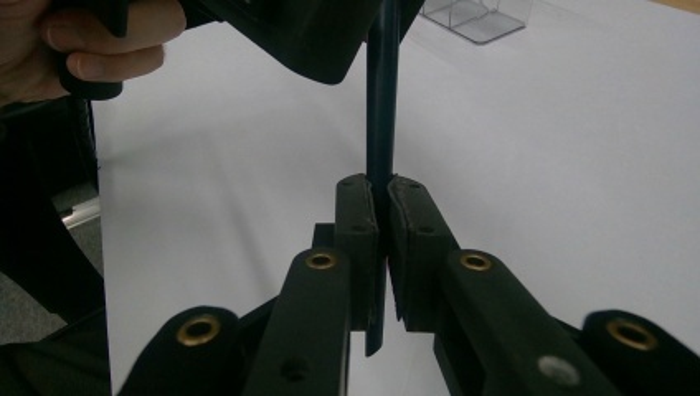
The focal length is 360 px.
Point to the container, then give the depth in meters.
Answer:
(474,17), 0.331 meters

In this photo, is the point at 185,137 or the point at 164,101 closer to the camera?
the point at 185,137

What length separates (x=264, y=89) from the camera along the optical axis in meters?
0.308

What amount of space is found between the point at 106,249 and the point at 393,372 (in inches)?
7.14

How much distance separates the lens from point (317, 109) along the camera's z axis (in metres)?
0.283

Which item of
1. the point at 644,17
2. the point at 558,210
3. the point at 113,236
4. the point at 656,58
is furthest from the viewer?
the point at 644,17

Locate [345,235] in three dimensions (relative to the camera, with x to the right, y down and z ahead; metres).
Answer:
(-0.001, 0.008, 0.078)

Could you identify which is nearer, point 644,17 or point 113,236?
point 113,236

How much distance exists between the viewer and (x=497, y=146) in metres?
0.234

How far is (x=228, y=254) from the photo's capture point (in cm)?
20.2

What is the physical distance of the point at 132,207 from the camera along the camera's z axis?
0.235 meters

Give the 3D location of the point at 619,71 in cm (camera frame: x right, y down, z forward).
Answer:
(20.5, -9.6, 27.0)

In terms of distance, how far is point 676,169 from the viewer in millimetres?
204

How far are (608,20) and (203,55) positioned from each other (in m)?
0.384

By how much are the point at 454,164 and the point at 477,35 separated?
16.5cm

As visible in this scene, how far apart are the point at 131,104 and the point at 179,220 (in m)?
0.159

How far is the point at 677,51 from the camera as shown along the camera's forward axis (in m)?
0.277

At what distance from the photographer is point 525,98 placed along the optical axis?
0.861ft
